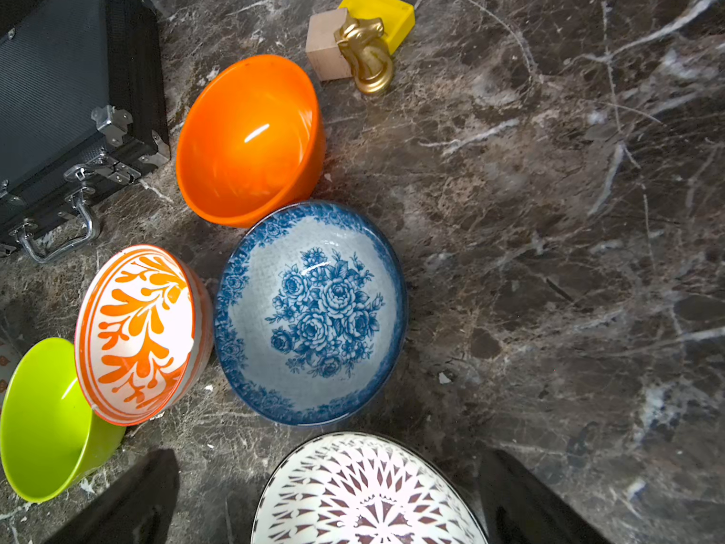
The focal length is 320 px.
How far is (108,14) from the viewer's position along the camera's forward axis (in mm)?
277

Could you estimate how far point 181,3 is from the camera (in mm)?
342

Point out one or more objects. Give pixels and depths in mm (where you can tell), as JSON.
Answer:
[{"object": "blue rose bowl", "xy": [312, 311], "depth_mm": 222}, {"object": "dotted bowl", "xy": [365, 500], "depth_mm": 186}, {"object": "plain orange bowl", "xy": [247, 140], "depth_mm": 243}, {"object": "yellow block", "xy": [381, 10]}, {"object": "tan block", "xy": [325, 44], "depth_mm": 238}]

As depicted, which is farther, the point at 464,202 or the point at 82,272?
the point at 82,272

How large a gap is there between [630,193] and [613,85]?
6.3cm

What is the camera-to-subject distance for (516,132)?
0.722ft

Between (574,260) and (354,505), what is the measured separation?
182mm

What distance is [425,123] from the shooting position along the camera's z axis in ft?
0.780

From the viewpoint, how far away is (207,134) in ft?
0.754

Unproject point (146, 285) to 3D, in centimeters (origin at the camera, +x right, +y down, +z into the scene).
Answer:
(-17.6, 1.0, 24.0)

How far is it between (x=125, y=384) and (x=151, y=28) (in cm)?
35.4

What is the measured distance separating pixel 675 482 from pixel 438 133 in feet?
0.706

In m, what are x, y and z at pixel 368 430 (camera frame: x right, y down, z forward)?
(0.003, 0.095, 0.207)

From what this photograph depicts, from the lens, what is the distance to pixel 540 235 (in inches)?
8.06

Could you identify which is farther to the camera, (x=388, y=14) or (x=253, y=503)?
(x=388, y=14)

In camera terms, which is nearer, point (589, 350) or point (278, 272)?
point (589, 350)

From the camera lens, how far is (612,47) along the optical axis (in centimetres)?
21.6

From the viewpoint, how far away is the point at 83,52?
271 millimetres
